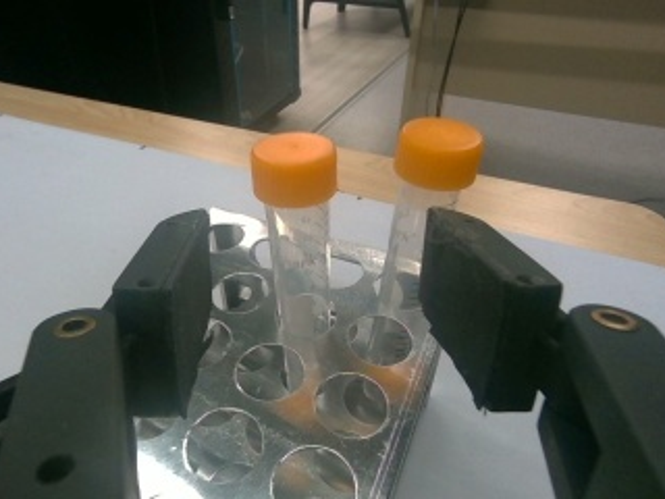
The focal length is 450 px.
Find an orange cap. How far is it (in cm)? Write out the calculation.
Pixel: (439, 152)
Endpoints: (400, 145), (479, 162)
Apparent size = √((479 − 400)² + (162 − 145)²) = 81 px
Physical size ≈ 2.0 cm
Distance from the camera = focal length × physical size ÷ apparent size = 450 × 2.0 ÷ 81 = 11.1 cm
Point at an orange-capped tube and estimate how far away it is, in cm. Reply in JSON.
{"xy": [291, 156], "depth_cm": 10.5}
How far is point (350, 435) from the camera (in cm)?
11.0
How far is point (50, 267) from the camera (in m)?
0.28
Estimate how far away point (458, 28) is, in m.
1.23
